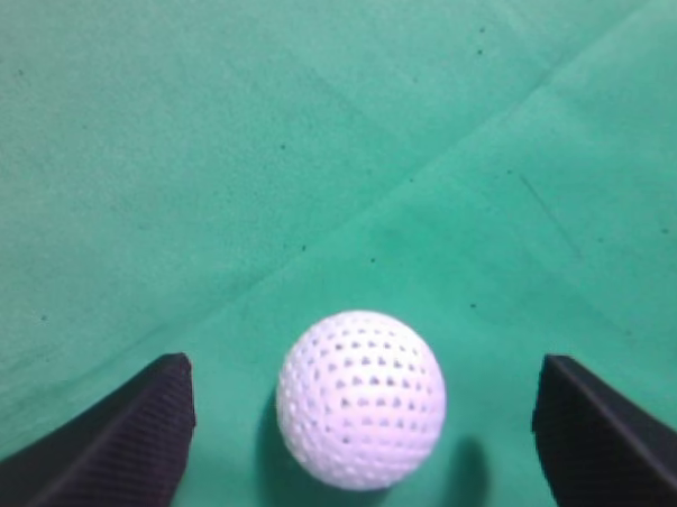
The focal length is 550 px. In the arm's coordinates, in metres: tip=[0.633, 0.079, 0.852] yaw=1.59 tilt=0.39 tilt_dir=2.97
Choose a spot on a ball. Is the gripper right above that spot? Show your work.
Ball: pixel (360, 398)
Where the gripper would land: (369, 395)
Gap right in the image ≈ -0.002 m
Gap up in the image ≈ 0.001 m
Image right, in the arm's axes = (cos(yaw), sin(yaw)) = (cos(1.59), sin(1.59)) = (-0.019, 1.000)
Image up, in the arm's axes = (-sin(yaw), cos(yaw)) = (-1.000, -0.019)
Move = gap right × image right + gap up × image up = -0.002 × (-0.019, 1.000) + 0.001 × (-1.000, -0.019) = (-0.001, -0.002) m
Target = tip + move = (0.633, 0.079) + (-0.001, -0.002) = (0.632, 0.077) m
Length of the move = √((-0.001)² + (-0.002)²) = 0.002 m
Lined up (within 0.02 m)? 0.002 < 0.02, so yes
